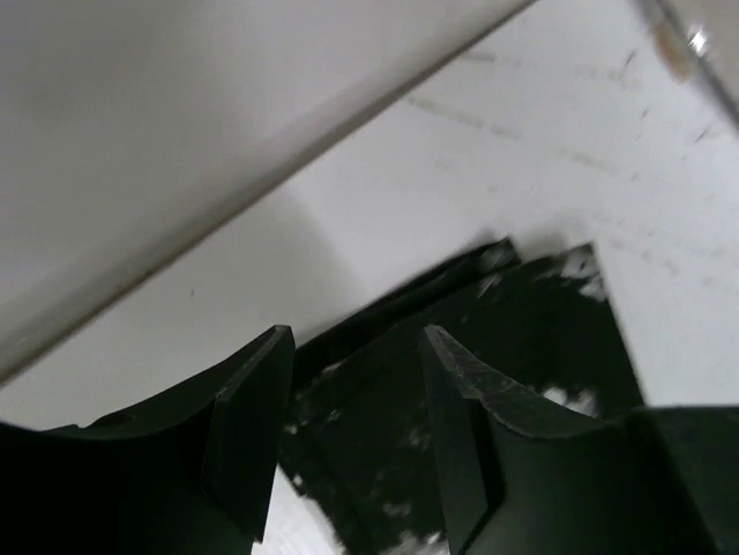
The z-distance from the camera to the surface at (517,322) is 22.0 cm.
The surface at (337,448) is at a depth of 22.1 cm.
From where the picture was taken, the surface at (213,189) is about 21.2 cm away.
The z-distance from the camera to the surface at (677,318) is 22.6 cm.
The image puts the surface at (568,365) at a depth of 22.1 cm.
